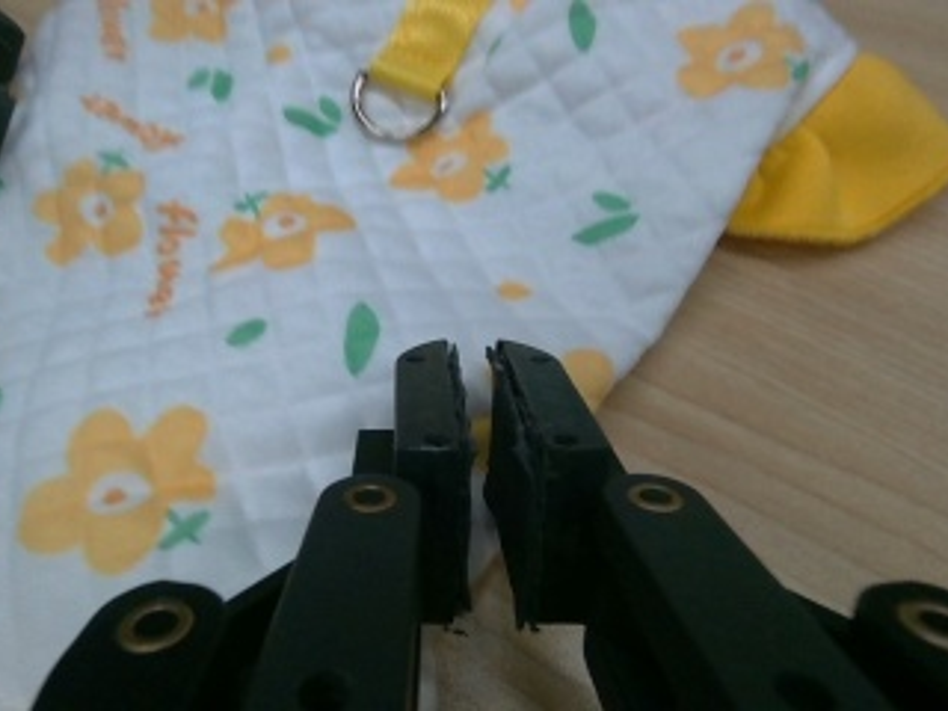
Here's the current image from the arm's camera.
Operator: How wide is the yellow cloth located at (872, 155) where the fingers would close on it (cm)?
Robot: About 2.9 centimeters, judging by the image.
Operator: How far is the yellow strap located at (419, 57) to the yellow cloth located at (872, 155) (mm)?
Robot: That's roughly 107 millimeters.
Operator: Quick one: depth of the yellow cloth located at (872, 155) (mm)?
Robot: Around 143 millimeters.
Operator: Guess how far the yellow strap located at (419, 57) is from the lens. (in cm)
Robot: Estimated at 16.2 centimeters.
